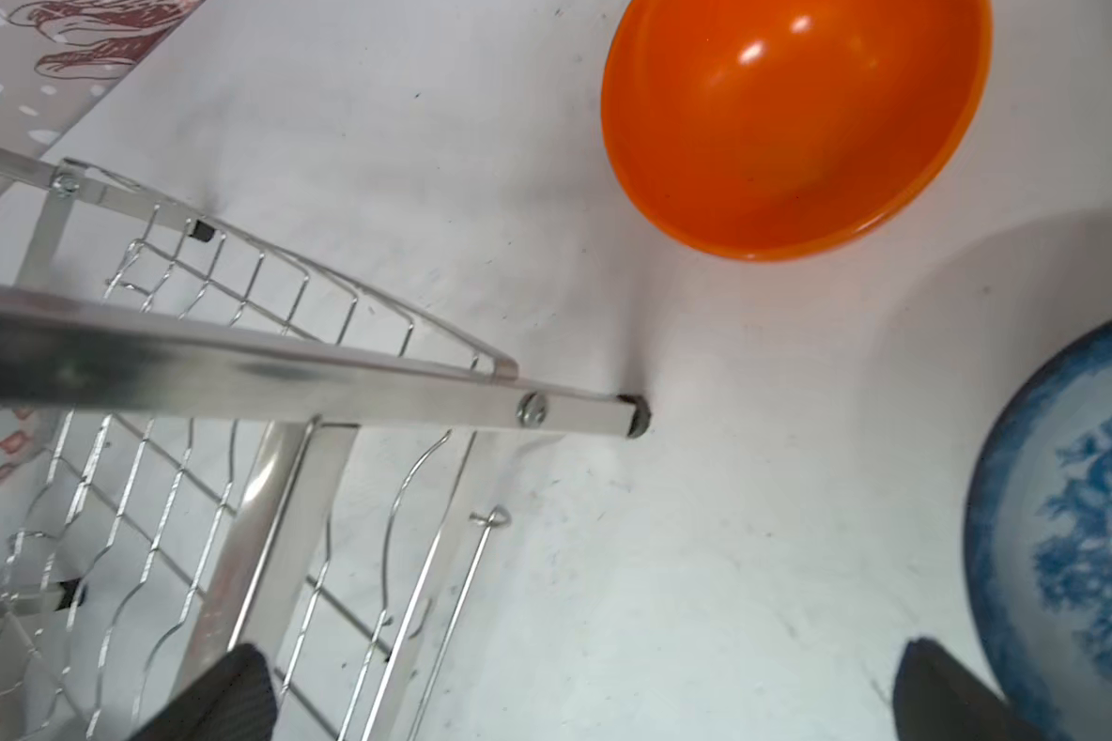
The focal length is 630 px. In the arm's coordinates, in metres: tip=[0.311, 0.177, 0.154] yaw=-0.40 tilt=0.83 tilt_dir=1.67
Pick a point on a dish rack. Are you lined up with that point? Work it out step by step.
Dish rack: pixel (267, 451)
Where the gripper would land if lowered straight down: (772, 559)
Offset right in the image ~ -0.061 m
Offset up in the image ~ 0.032 m
Image right, in the arm's axes = (cos(yaw), sin(yaw)) = (cos(-0.40), sin(-0.40)) = (0.921, -0.389)
Image up, in the arm's axes = (-sin(yaw), cos(yaw)) = (0.389, 0.921)
Move = offset right * image right + offset up * image up = -0.061 * (0.921, -0.389) + 0.032 * (0.389, 0.921) = (-0.044, 0.053) m
Target = tip + move = (0.311, 0.177) + (-0.044, 0.053) = (0.267, 0.230) m
Length of the move = sqrt((-0.044)**2 + 0.053**2) = 0.069 m
Lined up (within 0.02 m)? 0.069 >= 0.02, so no
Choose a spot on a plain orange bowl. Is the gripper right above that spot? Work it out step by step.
Plain orange bowl: pixel (799, 55)
Where the gripper would land if lowered straight down: (772, 559)
Offset right in the image ~ 0.025 m
Offset up in the image ~ 0.161 m
Image right, in the arm's axes = (cos(yaw), sin(yaw)) = (cos(-0.40), sin(-0.40)) = (0.921, -0.389)
Image up, in the arm's axes = (-sin(yaw), cos(yaw)) = (0.389, 0.921)
Move = offset right * image right + offset up * image up = 0.025 * (0.921, -0.389) + 0.161 * (0.389, 0.921) = (0.086, 0.139) m
Target = tip + move = (0.311, 0.177) + (0.086, 0.139) = (0.397, 0.316) m
Length of the move = sqrt(0.086**2 + 0.139**2) = 0.163 m
Lined up (within 0.02 m)? 0.163 >= 0.02, so no
